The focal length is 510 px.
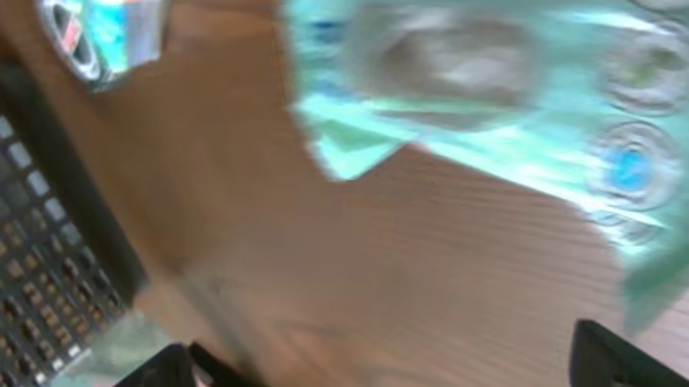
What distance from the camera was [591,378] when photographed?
0.280 feet

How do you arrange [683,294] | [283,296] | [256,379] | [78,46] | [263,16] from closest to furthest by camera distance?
[683,294]
[263,16]
[78,46]
[283,296]
[256,379]

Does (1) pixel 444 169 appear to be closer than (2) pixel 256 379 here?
Yes

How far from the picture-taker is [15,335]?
60.0 cm

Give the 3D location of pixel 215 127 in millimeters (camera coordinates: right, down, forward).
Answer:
(-71, -37, 285)

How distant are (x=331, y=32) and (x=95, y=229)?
0.609 metres

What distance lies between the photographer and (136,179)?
1.538 feet

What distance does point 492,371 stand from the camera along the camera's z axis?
0.214 metres

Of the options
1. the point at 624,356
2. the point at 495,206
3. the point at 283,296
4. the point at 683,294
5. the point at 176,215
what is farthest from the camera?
the point at 176,215

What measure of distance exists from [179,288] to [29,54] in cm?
28.6

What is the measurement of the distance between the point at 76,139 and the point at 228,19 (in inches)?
16.75

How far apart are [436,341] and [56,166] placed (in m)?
0.523

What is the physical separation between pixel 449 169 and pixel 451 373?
118 millimetres

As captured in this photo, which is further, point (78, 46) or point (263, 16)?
point (78, 46)

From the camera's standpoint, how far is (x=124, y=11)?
0.223m

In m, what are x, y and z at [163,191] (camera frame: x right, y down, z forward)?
(-0.148, -0.001, 0.427)

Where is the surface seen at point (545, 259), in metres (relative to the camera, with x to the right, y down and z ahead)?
(0.063, 0.021, 0.159)

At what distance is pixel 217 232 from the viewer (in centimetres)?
38.2

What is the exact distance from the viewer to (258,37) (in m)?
0.209

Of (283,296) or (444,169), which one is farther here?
(283,296)

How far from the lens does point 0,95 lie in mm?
545

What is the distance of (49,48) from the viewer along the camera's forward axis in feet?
1.476

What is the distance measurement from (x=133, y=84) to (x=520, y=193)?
0.281 m
